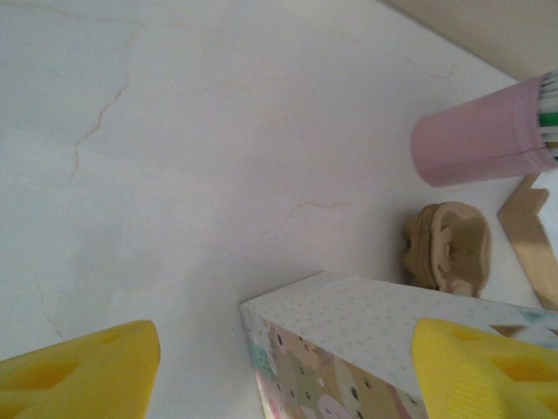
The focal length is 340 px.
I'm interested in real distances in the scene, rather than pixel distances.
[request] Measure how far pixel <342, 81> and pixel <502, 321> are from each other.
[reply] 32.5cm
[request] I'd like to know the distance between pixel <66, 228> and pixel <479, 145>.
[reply] 42.5cm
[request] Is it the case that pixel <342, 81> lies farther from the camera than pixel <155, 190>? (Y/N)
[reply] Y
[request] What's the 3D distance pixel <289, 93> to pixel <155, 190>?
[reply] 18.3cm
